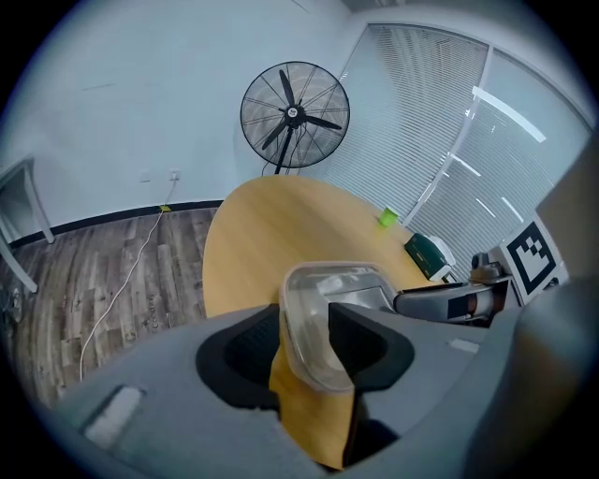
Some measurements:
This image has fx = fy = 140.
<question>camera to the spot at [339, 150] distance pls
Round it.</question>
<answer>Its depth is about 104 centimetres.</answer>
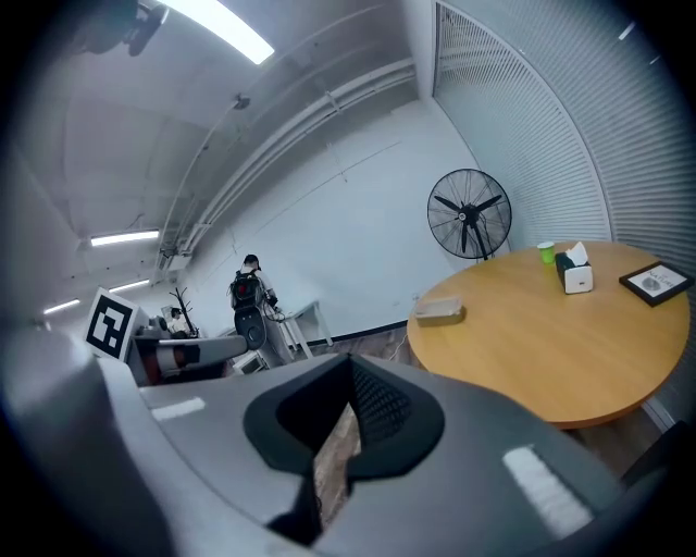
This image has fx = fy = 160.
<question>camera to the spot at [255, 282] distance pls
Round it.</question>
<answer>Its depth is about 163 centimetres.</answer>
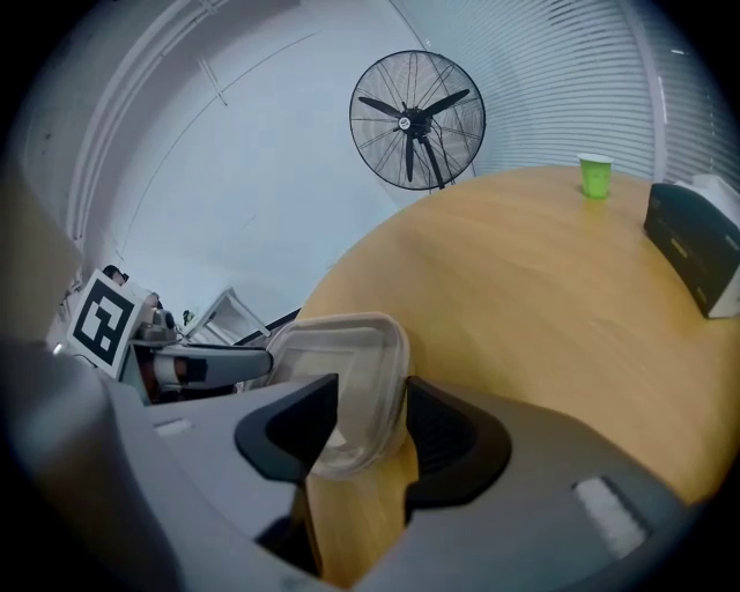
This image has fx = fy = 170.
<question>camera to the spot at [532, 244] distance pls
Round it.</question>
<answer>Its depth is about 18 centimetres.</answer>
